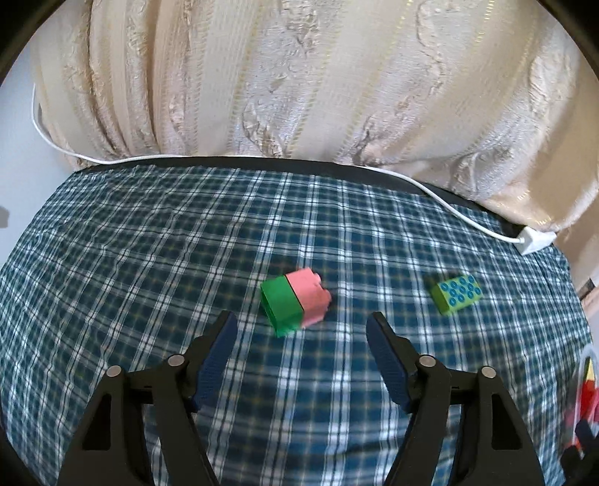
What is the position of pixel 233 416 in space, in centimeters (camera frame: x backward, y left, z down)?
(-12.1, 4.5, 10.9)

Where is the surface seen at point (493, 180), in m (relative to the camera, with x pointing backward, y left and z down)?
(-0.239, -0.284, -0.108)

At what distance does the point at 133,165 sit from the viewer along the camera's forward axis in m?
0.312

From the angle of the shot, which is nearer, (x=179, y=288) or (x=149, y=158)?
(x=179, y=288)

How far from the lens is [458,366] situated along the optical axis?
0.493ft

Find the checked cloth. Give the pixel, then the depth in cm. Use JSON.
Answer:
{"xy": [149, 262], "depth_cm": 19.4}

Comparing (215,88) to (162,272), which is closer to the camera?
(162,272)

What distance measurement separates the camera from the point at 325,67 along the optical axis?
0.219 m

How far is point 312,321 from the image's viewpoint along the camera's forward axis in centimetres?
16.9

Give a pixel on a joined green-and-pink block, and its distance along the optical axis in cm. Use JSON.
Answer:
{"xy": [295, 301], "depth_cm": 15.2}

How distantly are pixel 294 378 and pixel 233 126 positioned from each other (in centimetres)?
32.5

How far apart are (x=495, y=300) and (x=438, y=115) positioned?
9.72 inches

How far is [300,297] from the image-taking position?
15.4 centimetres

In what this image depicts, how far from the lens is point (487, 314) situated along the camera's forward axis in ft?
0.609

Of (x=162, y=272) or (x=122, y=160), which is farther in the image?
(x=122, y=160)

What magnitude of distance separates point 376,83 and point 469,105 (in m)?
0.127

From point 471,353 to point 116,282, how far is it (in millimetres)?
349

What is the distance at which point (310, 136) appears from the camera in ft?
0.998

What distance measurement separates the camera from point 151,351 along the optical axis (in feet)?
0.462
